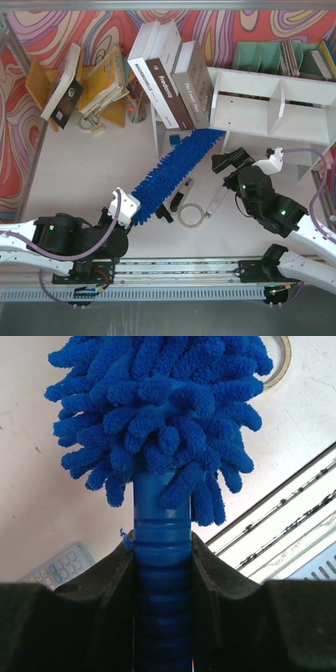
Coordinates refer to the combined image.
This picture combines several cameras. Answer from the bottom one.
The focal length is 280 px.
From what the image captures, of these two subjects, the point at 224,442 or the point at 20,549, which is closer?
the point at 224,442

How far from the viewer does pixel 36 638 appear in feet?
0.12

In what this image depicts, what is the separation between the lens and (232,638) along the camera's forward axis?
0.06 meters

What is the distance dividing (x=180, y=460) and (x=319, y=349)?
0.34 meters

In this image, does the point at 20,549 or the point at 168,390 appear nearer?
the point at 168,390

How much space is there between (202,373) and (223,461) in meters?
0.03

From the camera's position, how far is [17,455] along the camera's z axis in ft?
1.22

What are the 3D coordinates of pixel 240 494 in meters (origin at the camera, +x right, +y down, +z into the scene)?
(0.090, -0.012, 0.343)

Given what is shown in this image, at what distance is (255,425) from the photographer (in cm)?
11.0

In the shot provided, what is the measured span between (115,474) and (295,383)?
1.043 feet

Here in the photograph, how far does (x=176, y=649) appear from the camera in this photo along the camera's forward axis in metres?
0.11

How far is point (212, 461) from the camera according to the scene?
0.10 metres

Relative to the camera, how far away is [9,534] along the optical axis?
37.1 centimetres

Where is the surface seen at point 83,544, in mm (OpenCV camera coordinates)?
(-111, 53, 361)

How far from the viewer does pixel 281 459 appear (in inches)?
13.36

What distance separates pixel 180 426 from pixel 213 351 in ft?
0.09
